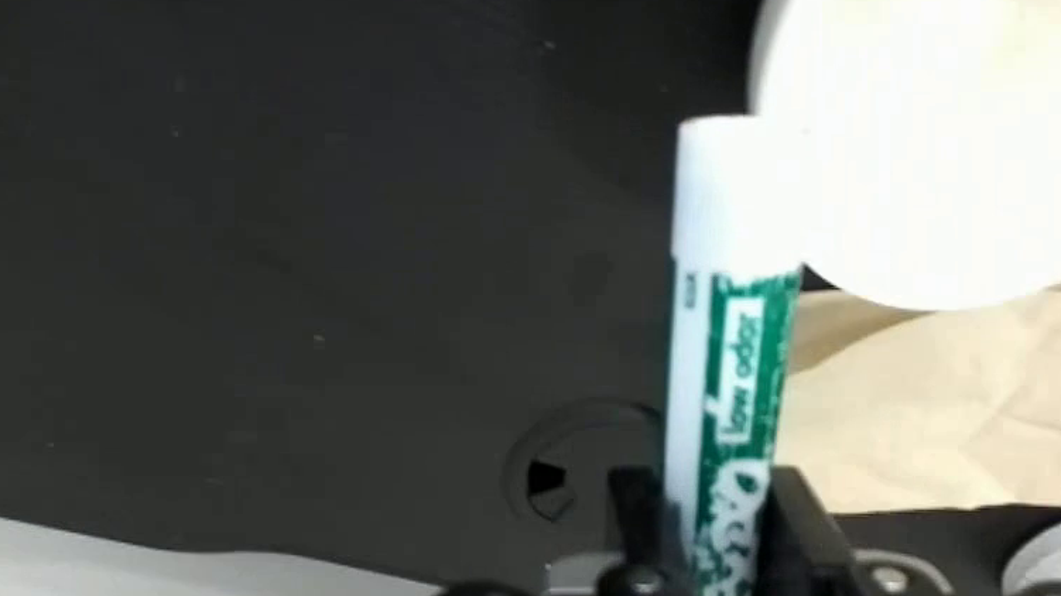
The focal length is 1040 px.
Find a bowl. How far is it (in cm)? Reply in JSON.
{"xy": [1016, 123], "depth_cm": 30.6}
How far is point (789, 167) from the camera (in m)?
0.129
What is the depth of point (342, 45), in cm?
28.5
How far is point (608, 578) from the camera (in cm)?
13.0
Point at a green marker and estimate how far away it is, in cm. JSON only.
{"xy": [732, 377], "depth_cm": 14.0}
